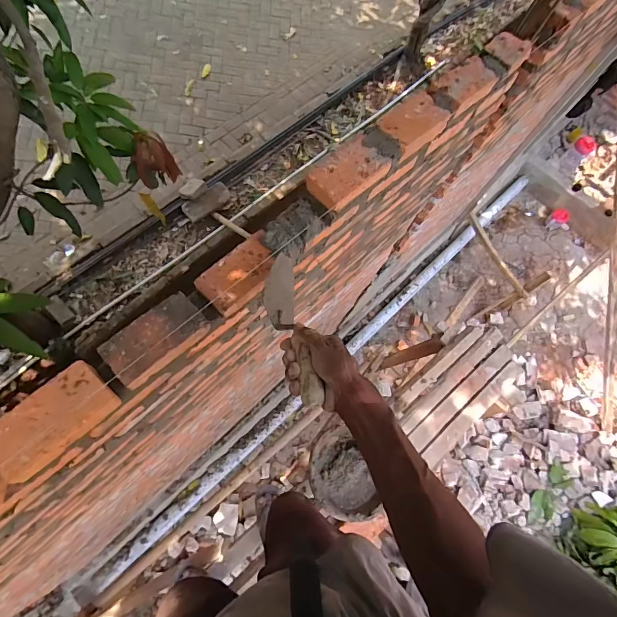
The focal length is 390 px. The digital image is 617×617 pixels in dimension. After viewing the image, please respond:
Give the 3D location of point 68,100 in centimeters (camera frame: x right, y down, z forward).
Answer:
(-84.9, -73.6, 138.9)

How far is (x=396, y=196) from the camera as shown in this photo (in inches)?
37.69

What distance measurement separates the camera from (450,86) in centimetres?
79.9

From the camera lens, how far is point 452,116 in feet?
2.658

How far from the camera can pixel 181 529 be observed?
2319mm

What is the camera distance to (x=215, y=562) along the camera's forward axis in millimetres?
1119

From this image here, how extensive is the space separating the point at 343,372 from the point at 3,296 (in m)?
1.446

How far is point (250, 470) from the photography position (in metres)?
2.004

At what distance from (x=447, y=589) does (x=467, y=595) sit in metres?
0.020

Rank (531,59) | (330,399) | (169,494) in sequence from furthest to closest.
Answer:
(169,494) → (531,59) → (330,399)

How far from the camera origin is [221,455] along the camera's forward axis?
238.1 cm

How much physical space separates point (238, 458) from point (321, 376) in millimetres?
2169

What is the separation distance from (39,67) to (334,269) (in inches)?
47.85

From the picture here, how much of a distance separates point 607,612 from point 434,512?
7.02 inches

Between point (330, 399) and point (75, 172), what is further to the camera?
point (75, 172)

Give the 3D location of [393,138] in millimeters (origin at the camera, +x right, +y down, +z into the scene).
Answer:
(162, -322, 742)

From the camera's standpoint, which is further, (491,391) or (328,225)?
(491,391)

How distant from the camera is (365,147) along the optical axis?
72.7 centimetres

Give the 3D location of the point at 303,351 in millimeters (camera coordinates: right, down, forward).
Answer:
(-7, 56, 526)

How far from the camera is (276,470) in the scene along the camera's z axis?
2.563m

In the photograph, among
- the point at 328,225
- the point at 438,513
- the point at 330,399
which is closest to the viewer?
the point at 438,513

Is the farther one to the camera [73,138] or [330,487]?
[73,138]

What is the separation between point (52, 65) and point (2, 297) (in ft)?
2.712
